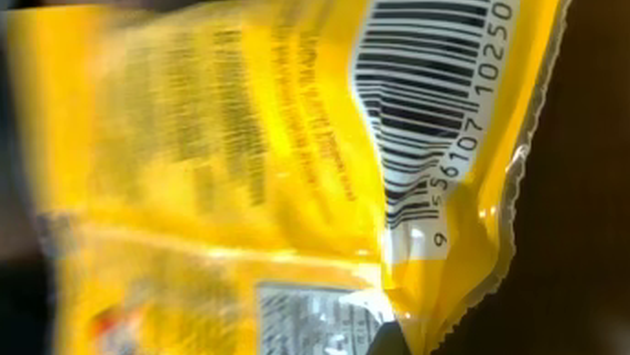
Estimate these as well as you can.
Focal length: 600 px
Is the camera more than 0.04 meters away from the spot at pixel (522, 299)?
Yes

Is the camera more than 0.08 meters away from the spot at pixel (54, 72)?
Yes

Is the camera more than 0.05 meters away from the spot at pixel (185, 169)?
Yes

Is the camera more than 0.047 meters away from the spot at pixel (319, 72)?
Yes

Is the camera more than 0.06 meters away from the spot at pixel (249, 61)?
Yes

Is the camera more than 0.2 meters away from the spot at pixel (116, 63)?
No

